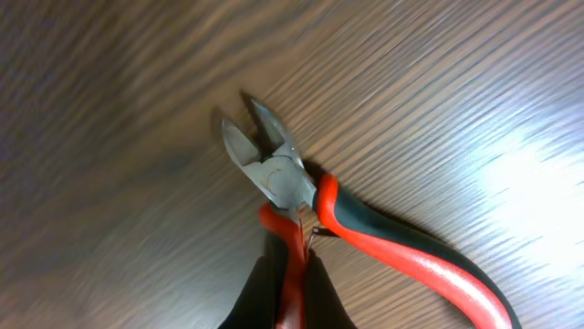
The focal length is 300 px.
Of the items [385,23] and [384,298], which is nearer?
[385,23]

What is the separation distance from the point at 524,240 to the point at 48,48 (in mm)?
149

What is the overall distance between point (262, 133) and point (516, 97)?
67 millimetres

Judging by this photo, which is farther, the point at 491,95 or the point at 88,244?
the point at 88,244

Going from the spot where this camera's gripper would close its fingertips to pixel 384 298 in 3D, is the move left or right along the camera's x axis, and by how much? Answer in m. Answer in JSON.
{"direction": "right", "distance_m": 0.032}

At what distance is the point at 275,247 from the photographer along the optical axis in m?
0.094

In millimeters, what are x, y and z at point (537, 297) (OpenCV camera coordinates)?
(79, 43, 93)

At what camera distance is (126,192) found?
9.5 centimetres

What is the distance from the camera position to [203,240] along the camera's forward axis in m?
0.098

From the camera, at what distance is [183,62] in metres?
0.080

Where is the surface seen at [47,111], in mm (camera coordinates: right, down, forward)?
(-73, -16, 88)

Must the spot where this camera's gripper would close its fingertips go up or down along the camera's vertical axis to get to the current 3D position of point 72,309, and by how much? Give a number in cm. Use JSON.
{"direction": "down", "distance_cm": 2.1}

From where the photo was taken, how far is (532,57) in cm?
7.3

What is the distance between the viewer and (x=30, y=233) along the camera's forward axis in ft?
0.339

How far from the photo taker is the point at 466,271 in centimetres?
8.5

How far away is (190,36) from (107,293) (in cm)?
9.7

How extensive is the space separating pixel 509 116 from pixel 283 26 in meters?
0.064

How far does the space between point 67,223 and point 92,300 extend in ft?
0.107

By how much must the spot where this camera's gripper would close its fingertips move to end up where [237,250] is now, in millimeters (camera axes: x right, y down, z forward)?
(-17, -6, 3)

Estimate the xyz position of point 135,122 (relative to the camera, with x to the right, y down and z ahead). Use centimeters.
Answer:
(-4.5, -1.2, 8.7)

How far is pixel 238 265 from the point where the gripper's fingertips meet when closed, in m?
0.017

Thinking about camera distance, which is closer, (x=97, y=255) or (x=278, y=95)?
(x=278, y=95)

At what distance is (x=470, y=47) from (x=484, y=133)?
23mm

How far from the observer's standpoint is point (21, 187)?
98mm

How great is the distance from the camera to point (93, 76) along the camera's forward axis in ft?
0.275
